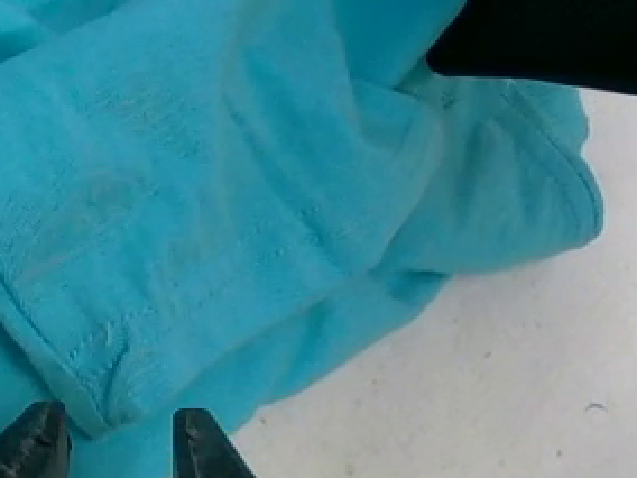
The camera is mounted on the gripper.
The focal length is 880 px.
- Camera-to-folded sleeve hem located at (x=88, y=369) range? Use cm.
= 15.3
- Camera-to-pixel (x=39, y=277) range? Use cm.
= 14.6
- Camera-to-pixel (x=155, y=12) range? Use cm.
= 16.9
